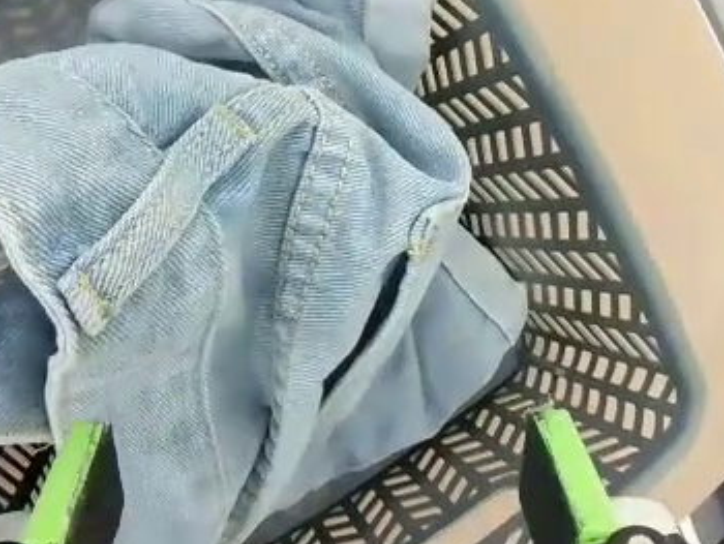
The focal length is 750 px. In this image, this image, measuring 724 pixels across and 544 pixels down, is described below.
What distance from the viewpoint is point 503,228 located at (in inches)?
12.55

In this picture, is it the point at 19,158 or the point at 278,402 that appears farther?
the point at 278,402

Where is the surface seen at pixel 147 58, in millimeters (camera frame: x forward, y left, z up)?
(151, 46, 45)

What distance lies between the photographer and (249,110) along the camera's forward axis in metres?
0.157

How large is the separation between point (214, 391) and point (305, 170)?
5.8cm

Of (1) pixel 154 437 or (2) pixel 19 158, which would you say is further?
(1) pixel 154 437

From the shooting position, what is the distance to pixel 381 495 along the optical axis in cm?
33.4

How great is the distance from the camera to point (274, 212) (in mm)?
172

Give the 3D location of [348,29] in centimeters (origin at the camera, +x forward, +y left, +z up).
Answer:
(24.4, 0.4, 8.2)

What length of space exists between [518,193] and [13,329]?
0.647ft

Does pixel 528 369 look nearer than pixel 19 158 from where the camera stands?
No

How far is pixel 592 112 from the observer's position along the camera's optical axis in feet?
1.232

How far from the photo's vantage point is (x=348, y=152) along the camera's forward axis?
0.177 metres

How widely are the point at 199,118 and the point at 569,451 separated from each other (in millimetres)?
97

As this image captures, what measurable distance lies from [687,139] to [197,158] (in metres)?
0.336

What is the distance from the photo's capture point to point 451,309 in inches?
12.79

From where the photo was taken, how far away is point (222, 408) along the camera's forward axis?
0.612 feet

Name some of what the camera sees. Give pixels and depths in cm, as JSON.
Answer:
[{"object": "denim", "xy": [224, 214], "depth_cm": 15.5}]
